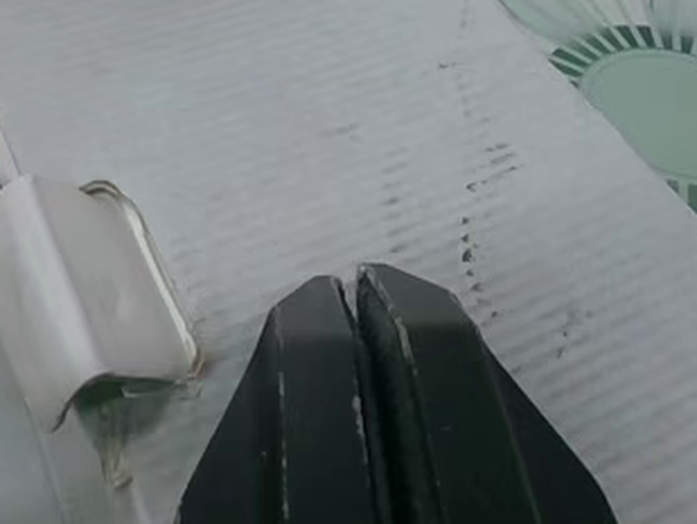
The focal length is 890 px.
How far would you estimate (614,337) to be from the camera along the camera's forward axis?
0.107 metres

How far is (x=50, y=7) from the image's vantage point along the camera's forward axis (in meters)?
0.130

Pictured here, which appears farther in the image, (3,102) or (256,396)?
(3,102)

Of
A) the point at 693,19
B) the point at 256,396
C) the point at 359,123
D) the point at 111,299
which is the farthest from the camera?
the point at 693,19

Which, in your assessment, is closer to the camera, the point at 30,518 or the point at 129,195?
the point at 129,195

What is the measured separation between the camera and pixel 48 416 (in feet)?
0.305

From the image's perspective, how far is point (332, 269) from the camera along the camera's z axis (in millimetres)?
107

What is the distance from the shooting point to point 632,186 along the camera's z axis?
12.2 cm

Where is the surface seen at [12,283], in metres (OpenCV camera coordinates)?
(-0.039, 0.002, 0.099)

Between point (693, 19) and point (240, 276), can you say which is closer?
point (240, 276)

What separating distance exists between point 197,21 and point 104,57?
0.016 meters

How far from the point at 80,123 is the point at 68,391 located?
0.141 ft

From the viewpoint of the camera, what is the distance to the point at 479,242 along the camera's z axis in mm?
113

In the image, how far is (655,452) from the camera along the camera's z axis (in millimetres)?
98

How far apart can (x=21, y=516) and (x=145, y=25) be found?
93mm

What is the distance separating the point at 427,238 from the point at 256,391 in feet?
0.135

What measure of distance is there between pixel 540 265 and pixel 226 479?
0.189 feet

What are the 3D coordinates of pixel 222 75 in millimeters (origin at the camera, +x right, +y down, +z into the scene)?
(-19, -27, 125)

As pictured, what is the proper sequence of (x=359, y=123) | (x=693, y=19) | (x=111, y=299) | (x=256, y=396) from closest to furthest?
1. (x=256, y=396)
2. (x=111, y=299)
3. (x=359, y=123)
4. (x=693, y=19)

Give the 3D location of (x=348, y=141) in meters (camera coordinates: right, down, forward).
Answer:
(0.000, -0.017, 0.120)

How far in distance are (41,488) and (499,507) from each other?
12.3cm

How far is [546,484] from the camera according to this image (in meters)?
0.069

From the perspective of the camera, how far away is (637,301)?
0.111 m
